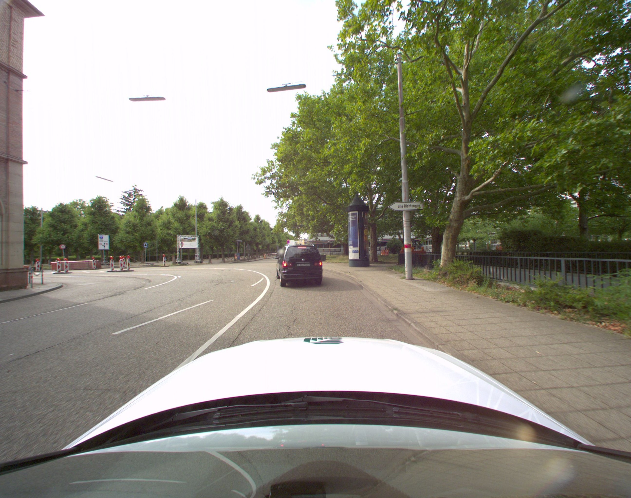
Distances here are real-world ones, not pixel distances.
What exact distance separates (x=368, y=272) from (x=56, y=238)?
49854 mm

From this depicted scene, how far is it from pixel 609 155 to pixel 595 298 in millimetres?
2948

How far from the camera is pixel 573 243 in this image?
11028mm

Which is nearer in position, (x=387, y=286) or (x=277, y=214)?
(x=387, y=286)

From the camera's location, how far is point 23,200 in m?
11.2

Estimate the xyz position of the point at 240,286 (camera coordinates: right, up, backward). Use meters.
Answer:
(-3.43, -1.65, -10.23)

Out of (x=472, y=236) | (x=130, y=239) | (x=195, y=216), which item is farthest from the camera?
(x=472, y=236)

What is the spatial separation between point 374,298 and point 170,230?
1436 inches

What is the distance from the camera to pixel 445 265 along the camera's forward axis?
9135mm

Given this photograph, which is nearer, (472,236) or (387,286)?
(387,286)

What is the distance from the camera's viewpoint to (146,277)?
1686cm

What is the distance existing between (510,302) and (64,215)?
57.5 meters

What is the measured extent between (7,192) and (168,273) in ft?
33.3

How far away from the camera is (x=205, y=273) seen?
17.6 m

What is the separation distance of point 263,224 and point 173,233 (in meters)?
24.7

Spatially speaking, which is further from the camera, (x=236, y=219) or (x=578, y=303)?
(x=236, y=219)

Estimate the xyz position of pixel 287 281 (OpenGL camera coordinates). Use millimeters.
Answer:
(-1296, -1321, -9318)

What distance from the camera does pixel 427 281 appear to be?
8783 millimetres

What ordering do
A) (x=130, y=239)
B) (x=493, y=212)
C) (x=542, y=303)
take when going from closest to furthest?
(x=542, y=303) < (x=493, y=212) < (x=130, y=239)

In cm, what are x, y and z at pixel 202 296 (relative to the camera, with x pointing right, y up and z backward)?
(-398, -163, -800)

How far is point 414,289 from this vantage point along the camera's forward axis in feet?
24.8

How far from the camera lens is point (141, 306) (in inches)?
269

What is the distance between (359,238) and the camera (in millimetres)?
16925
